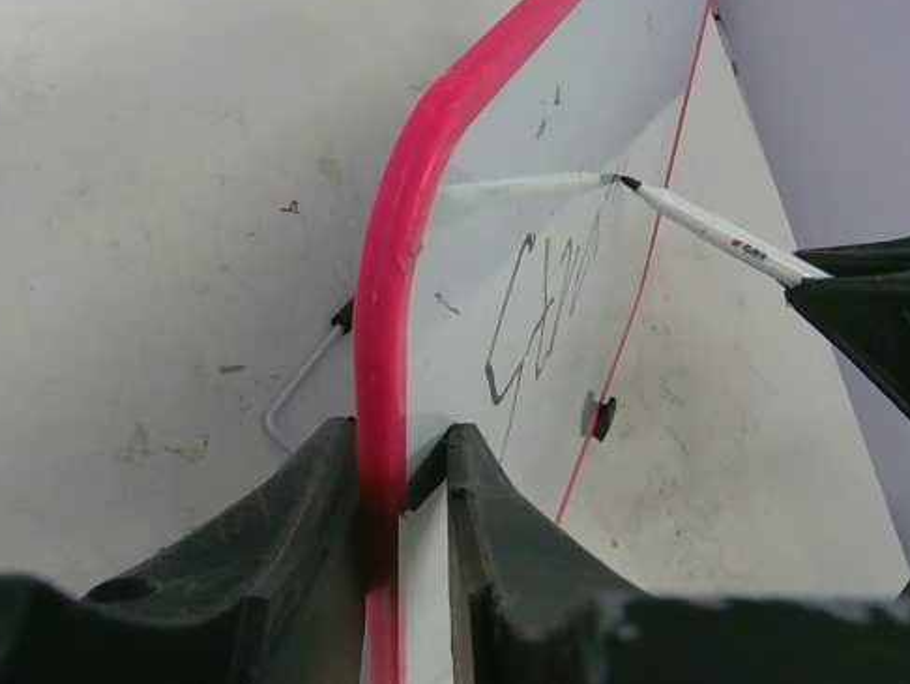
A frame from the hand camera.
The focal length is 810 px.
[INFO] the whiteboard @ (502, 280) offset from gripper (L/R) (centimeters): right: 1.9
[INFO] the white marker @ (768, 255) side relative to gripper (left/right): right
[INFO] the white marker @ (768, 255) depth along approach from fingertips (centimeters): 12.7
